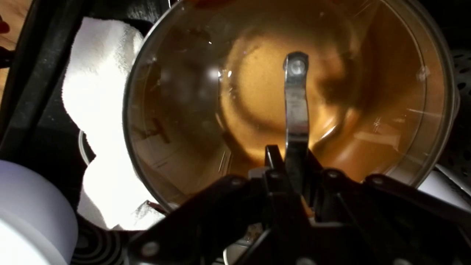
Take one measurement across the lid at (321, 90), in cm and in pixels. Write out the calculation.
Actual size ≈ 20.8 cm
Edges: (125, 106), (450, 80)
Size in pixels = sqrt((450 - 125)^2 + (106 - 80)^2) = 326 px
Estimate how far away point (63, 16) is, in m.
0.292
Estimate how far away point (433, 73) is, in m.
0.172
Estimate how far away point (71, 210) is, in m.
0.378
